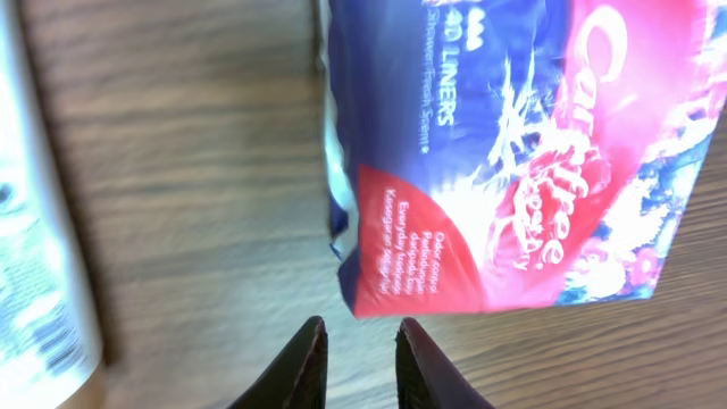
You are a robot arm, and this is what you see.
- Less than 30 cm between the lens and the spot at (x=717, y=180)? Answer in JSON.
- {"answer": true}
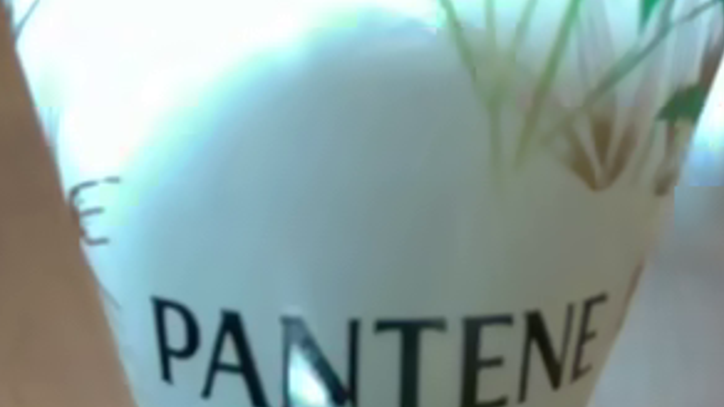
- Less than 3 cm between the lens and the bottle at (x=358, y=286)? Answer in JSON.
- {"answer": false}
